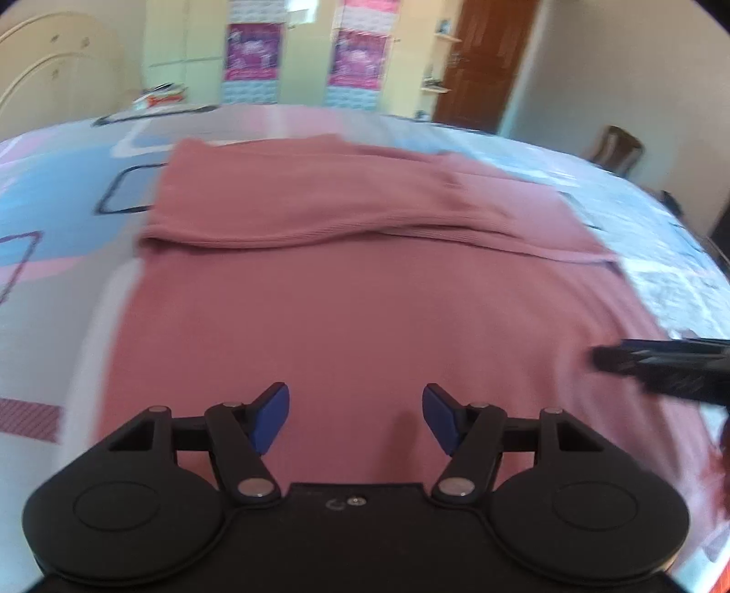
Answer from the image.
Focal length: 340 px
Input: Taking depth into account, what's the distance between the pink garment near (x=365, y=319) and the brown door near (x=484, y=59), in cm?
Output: That's roughly 354 cm.
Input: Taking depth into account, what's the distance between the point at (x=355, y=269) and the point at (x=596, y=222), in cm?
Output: That's roughly 44 cm.
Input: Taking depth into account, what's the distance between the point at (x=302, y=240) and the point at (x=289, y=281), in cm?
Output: That's roughly 4 cm.
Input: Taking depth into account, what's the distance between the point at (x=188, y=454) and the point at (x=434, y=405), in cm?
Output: That's roughly 11 cm.
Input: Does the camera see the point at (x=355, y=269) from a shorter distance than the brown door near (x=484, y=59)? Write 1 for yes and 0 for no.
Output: 1
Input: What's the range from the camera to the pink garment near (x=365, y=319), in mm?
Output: The depth is 210 mm.
